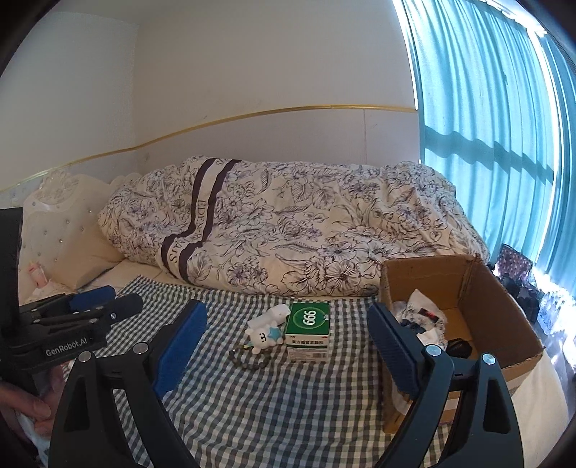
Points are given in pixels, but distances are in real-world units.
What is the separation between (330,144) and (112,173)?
156.4 cm

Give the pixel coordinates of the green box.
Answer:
[309,331]

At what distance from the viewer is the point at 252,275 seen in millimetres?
578

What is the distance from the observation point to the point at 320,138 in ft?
3.791

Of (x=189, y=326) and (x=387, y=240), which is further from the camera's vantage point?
(x=387, y=240)

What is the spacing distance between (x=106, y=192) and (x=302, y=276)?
145.2 cm

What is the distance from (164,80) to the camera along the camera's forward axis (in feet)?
3.815

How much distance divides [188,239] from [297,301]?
1.555ft

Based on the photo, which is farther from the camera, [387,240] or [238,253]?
[238,253]

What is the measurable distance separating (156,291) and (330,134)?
113.8 cm

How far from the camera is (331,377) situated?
337 mm

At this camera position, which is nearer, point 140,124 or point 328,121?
point 328,121

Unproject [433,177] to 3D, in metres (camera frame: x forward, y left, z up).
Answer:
(0.725, -0.586, 0.258)

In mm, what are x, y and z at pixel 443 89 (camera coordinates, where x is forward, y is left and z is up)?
(874, -969, 953)

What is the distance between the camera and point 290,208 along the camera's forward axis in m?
0.788

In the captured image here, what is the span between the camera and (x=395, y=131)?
1040 millimetres

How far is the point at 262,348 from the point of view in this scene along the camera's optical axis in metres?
0.405

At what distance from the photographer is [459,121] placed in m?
0.939
